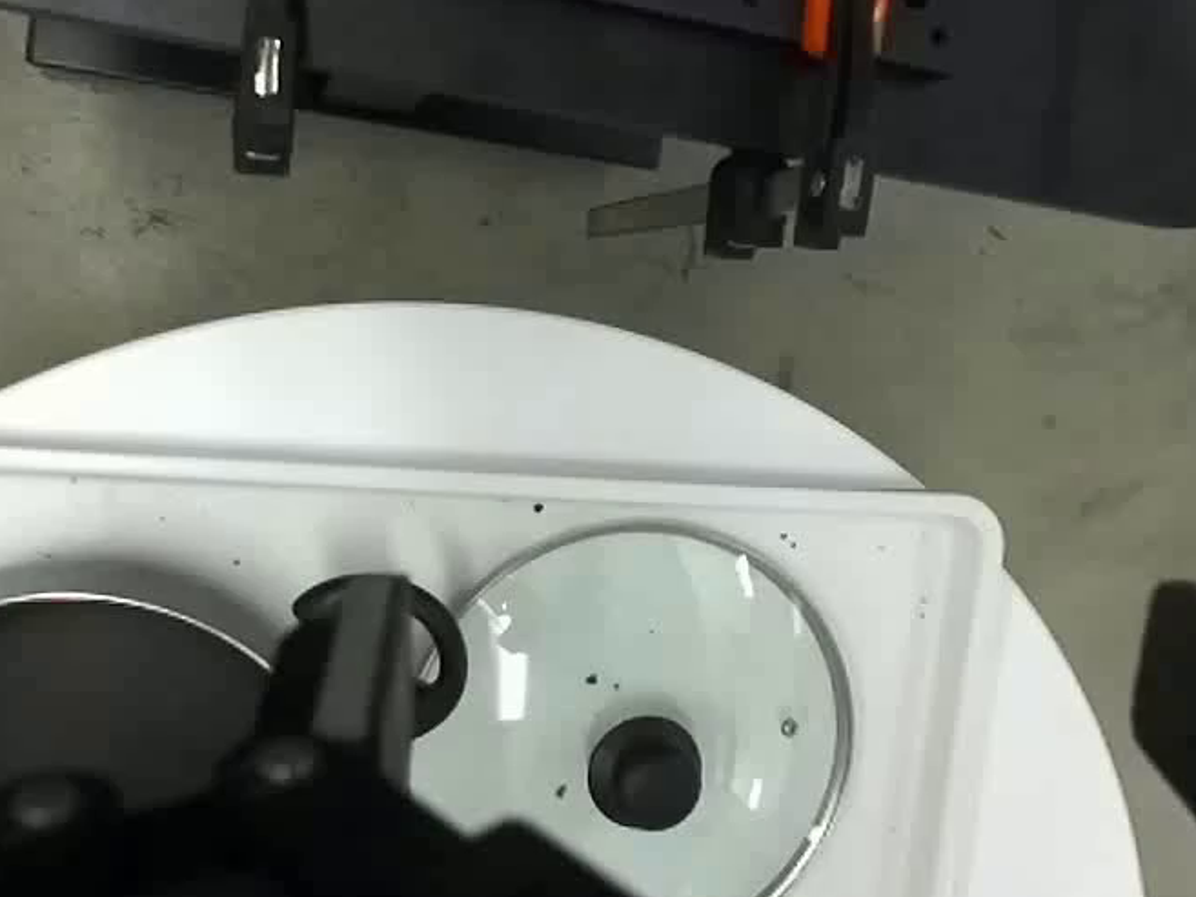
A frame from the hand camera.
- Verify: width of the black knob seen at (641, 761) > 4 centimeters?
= Yes
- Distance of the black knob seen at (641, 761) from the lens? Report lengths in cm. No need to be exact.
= 69
